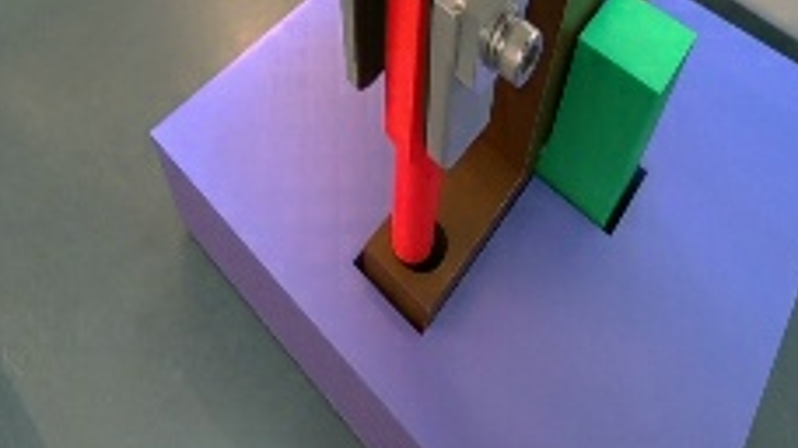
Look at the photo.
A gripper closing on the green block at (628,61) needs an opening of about 2.9 cm.
